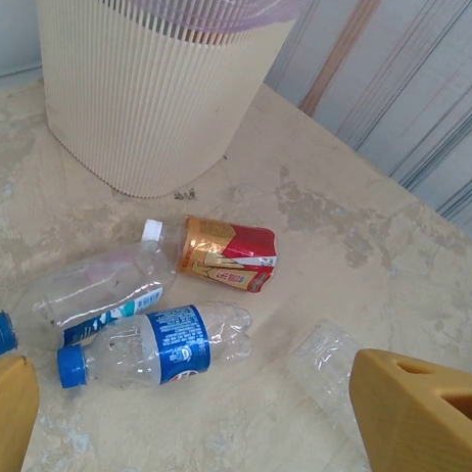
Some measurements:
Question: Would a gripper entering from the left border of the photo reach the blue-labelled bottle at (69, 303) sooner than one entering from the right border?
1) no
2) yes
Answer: 2

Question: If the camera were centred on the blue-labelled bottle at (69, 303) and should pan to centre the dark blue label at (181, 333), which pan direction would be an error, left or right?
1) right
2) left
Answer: 2

